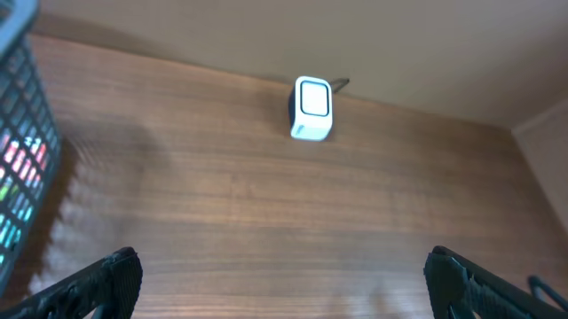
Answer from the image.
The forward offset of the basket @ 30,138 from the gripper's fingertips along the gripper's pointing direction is 10.7 inches.
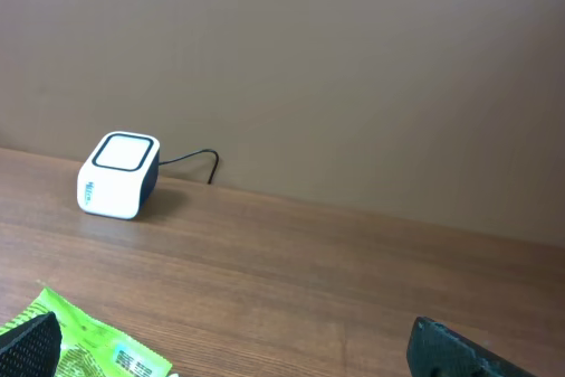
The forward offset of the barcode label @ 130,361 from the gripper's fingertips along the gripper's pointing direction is 4.7 inches.
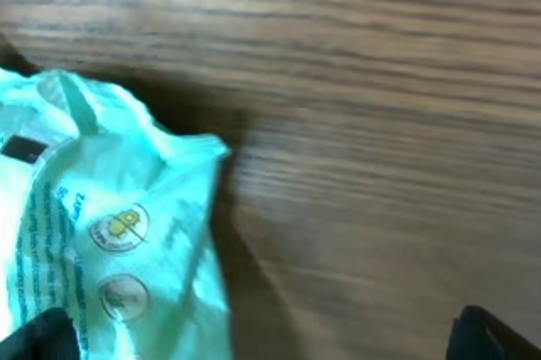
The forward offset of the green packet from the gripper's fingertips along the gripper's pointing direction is 0.8 inches.
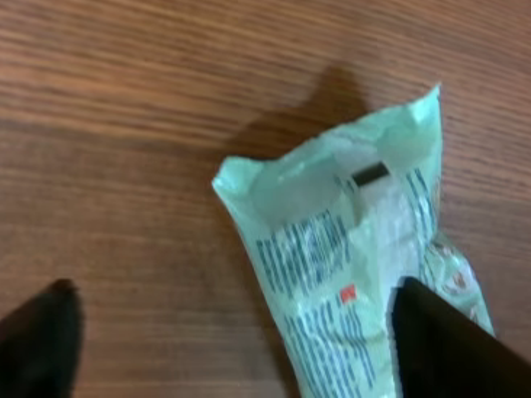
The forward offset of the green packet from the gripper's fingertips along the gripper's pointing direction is 1.2 inches.
